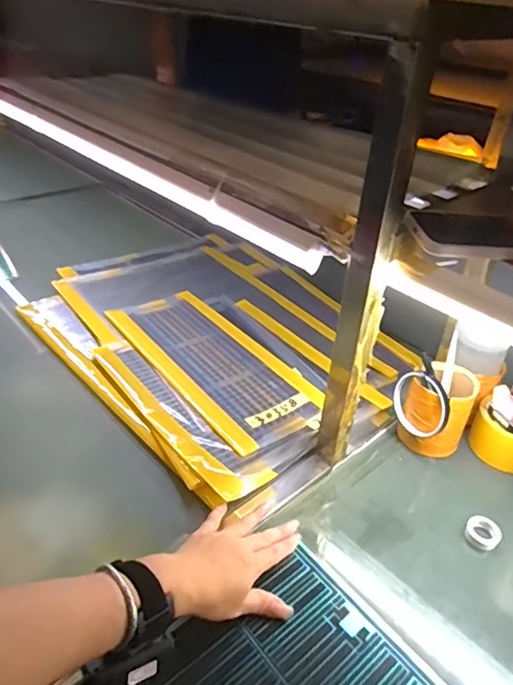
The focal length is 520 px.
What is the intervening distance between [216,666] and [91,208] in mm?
1016

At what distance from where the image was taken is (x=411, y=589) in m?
0.541

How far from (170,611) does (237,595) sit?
0.083 m

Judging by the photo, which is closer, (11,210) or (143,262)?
(143,262)

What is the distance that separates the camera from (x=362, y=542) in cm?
58.1

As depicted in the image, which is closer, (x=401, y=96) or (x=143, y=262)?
(x=401, y=96)

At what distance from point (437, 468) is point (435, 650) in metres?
0.259

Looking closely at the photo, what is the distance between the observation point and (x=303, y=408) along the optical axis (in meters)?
0.721

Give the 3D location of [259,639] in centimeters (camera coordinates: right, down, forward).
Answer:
(0.3, 27.6, 48.2)

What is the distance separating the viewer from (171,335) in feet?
2.755

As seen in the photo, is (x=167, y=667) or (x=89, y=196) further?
(x=89, y=196)

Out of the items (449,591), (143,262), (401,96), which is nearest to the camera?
(401,96)

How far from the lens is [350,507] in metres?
0.615

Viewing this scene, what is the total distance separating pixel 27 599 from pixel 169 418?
35.2 cm

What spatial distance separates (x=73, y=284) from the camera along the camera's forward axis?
940 mm

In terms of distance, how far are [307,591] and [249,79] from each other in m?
1.570

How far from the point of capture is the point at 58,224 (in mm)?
1190

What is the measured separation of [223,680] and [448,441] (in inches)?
15.57

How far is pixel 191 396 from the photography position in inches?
28.11

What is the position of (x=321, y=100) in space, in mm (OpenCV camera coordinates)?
(226, -846, 1808)

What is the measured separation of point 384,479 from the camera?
2.161ft

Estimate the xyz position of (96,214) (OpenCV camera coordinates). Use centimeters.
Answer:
(-37.4, -29.7, 120.7)

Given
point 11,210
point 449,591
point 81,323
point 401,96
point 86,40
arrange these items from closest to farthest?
point 401,96 < point 449,591 < point 81,323 < point 11,210 < point 86,40
